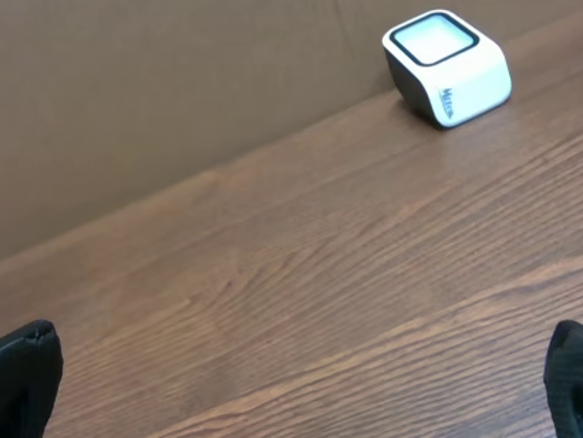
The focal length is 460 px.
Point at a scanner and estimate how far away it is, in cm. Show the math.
Position in the image: (447, 66)
Edges: (399, 90), (494, 42)
Span in the image = √((494 − 399)² + (90 − 42)²) = 106 px
Real span ≈ 11.0 cm
Distance = focal length × real span ÷ span in the image = 460 × 11.0 ÷ 106 = 47.7 cm
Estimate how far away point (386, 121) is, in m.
0.551
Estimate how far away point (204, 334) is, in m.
0.363
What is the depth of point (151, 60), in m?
0.579
